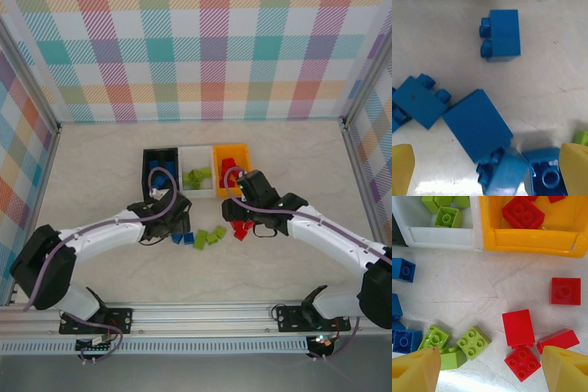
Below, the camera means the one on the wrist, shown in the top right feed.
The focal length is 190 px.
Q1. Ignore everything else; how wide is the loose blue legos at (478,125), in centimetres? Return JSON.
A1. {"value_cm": 3.1}

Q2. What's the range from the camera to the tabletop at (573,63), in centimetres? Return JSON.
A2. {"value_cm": 16.3}

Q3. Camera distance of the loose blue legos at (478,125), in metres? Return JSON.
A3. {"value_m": 0.121}

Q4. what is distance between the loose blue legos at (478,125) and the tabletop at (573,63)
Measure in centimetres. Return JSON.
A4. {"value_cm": 10.2}

